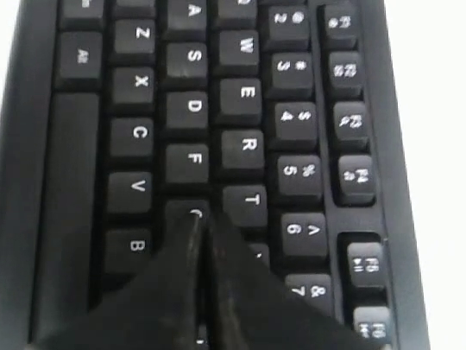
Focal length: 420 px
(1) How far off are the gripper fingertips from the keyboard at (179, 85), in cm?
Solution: About 6.5 centimetres.
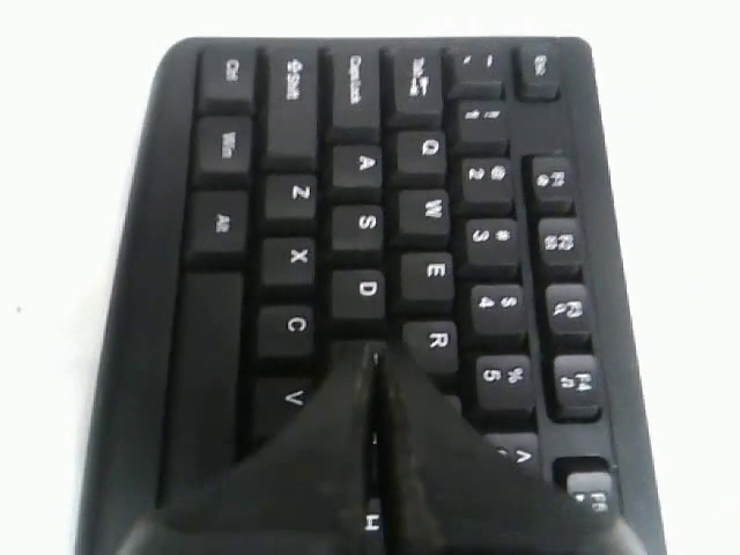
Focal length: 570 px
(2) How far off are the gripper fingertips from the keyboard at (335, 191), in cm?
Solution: About 6.9 centimetres.
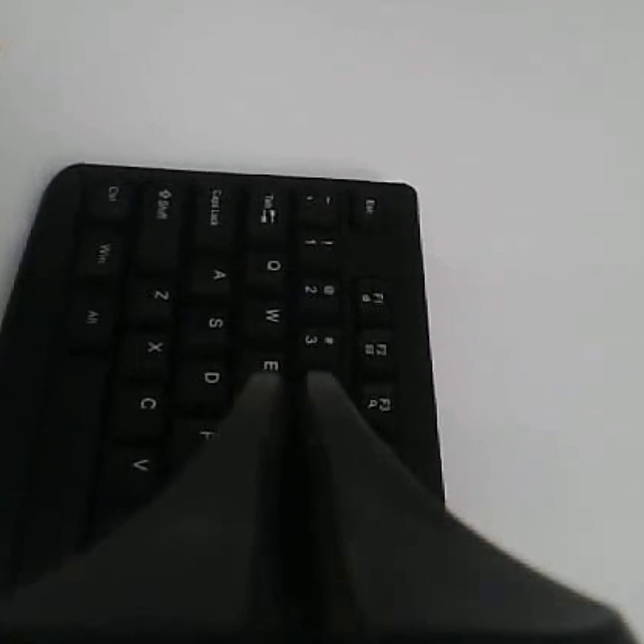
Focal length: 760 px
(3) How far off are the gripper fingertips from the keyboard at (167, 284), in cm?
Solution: About 14.9 centimetres.
